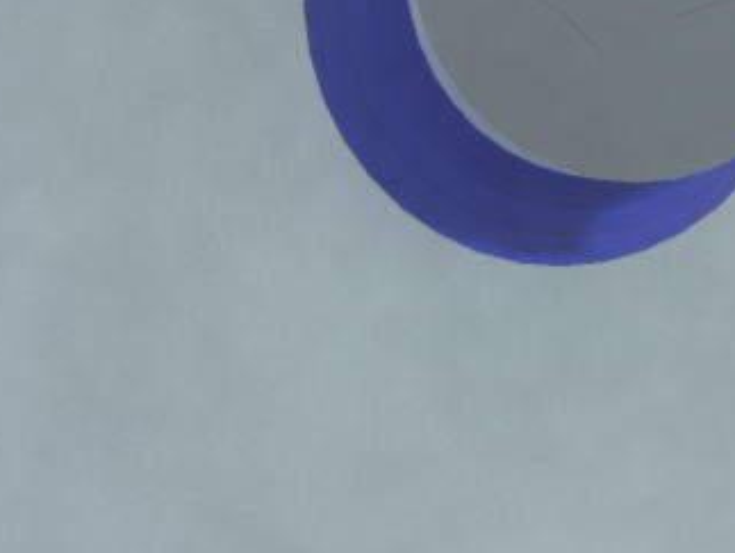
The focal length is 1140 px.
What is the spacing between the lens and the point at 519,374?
0.20 m

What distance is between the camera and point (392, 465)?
200mm

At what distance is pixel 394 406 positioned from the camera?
7.83 inches

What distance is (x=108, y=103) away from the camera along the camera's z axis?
195 millimetres

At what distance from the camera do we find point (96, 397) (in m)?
0.20

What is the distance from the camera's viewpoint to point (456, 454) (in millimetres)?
199

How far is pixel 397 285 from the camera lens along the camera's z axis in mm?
196

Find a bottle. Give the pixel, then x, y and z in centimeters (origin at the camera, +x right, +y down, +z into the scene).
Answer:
(579,5), at (1.4, -1.7, 7.5)

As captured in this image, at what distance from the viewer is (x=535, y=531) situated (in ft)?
0.66
